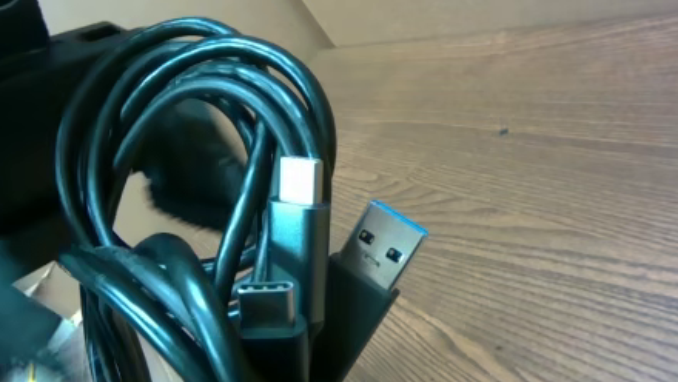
The depth of the spot at column 94, row 14 is 86 cm.
Seen from the camera, the spot at column 53, row 182 lies at a depth of 15 cm.
Measured from the camera, the closer of the spot at column 381, row 148 and the spot at column 182, row 207 is the spot at column 182, row 207.
